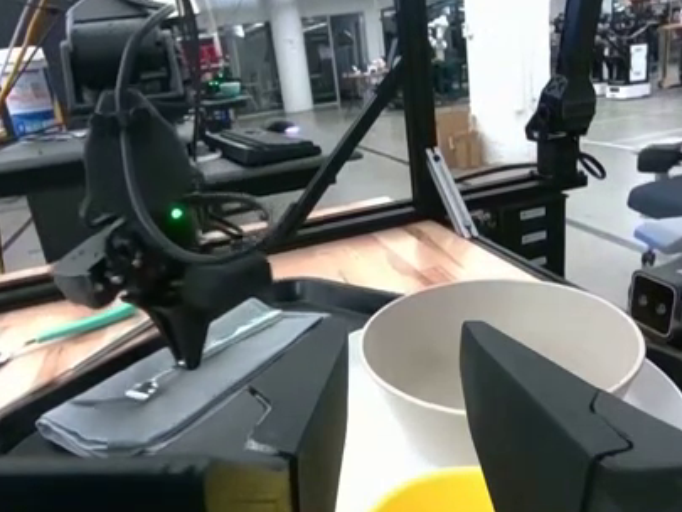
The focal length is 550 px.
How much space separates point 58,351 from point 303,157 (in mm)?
663

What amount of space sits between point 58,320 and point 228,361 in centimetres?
29.2

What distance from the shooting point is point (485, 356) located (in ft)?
0.29

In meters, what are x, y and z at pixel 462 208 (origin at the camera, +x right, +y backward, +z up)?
(0.172, -0.769, 0.068)

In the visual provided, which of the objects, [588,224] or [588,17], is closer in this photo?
[588,17]

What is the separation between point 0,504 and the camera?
36 millimetres

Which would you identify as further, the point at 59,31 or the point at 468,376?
the point at 59,31

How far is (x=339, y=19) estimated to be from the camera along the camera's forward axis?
4500 mm

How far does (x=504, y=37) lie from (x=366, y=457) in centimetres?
422.4

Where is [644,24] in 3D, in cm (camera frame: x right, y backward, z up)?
(255.1, -445.3, 194.8)

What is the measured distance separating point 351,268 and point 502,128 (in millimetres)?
3856

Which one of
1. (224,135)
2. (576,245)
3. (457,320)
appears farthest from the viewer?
(576,245)

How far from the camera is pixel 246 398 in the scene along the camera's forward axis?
0.07 metres

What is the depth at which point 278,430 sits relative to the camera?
0.209ft

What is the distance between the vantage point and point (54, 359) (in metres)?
0.56

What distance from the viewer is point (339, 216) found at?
84.0 centimetres

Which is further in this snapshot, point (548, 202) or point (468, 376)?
point (548, 202)

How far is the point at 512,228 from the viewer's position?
876 millimetres

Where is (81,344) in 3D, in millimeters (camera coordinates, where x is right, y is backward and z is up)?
(-275, -586, -94)

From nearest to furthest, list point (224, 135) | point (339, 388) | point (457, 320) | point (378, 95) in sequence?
point (339, 388), point (457, 320), point (378, 95), point (224, 135)

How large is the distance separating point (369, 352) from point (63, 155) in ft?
3.01

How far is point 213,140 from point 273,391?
127.8 cm

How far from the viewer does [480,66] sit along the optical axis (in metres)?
4.20
